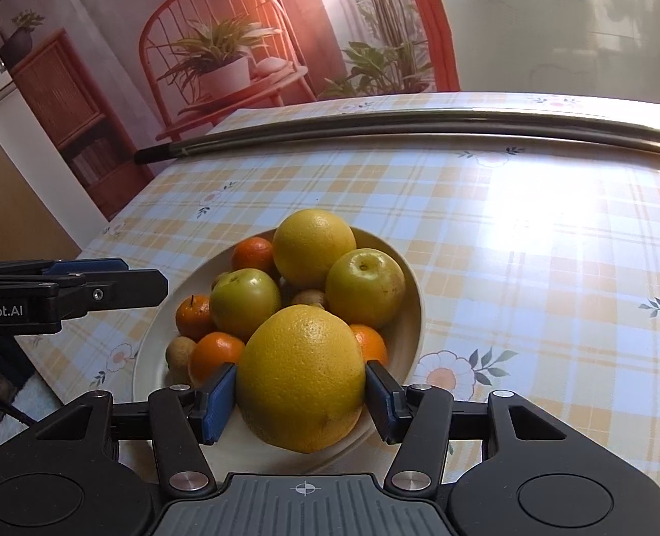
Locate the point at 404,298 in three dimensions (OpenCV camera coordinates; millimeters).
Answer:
(43, 17, 214)

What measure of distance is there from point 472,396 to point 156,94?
1.031 m

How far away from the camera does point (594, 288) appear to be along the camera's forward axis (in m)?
0.198

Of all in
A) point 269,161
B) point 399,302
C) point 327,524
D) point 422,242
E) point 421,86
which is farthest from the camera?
point 421,86

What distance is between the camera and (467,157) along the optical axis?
341 millimetres

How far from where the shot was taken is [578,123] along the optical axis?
29.2 centimetres

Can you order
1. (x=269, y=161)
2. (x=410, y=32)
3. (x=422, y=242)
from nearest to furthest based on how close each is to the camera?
(x=422, y=242)
(x=269, y=161)
(x=410, y=32)

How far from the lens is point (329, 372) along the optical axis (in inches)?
4.79

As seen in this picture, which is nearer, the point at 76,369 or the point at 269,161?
the point at 76,369

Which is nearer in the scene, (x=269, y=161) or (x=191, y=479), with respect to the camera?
(x=191, y=479)

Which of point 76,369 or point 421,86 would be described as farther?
point 421,86

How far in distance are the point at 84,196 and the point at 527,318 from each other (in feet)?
3.843

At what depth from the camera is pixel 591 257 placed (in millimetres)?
215

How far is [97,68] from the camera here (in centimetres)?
76.0

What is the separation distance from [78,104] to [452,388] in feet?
3.554

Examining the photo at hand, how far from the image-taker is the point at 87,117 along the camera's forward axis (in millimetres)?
822

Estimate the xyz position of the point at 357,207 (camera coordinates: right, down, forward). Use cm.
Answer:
(2.4, -5.4, 33.4)

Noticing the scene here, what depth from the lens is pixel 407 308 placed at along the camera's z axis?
210 millimetres

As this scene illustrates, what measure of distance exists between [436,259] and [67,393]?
0.340 m

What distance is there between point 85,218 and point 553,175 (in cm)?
123.0

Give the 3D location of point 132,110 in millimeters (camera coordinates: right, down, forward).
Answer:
(-530, -438, 870)

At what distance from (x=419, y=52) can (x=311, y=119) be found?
0.812 m

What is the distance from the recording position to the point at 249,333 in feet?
0.746
